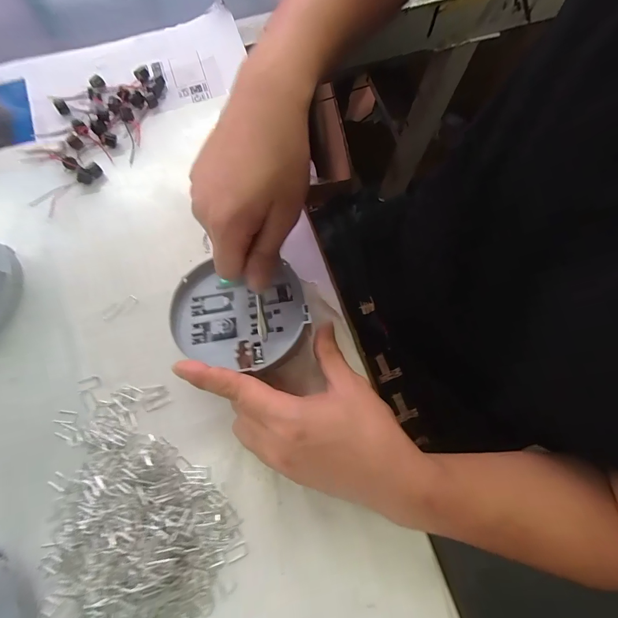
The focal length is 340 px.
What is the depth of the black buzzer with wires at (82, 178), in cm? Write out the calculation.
Edge pixels: (31, 207), (95, 162)
Actual size ≈ 7.0 cm
Size in the image = √((95 - 31)² + (207 - 162)²) = 78 px
Distance from the camera = focal length · actual size / size in the image = 340 · 7.0 / 78 = 30.5 cm
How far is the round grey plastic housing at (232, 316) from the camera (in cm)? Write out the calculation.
Edge pixels: (169, 318), (311, 319)
Actual size ≈ 11.1 cm
Size in the image = √((311 - 169)² + (319 - 318)²) = 142 px
Distance from the camera = focal length · actual size / size in the image = 340 · 11.1 / 142 = 26.6 cm
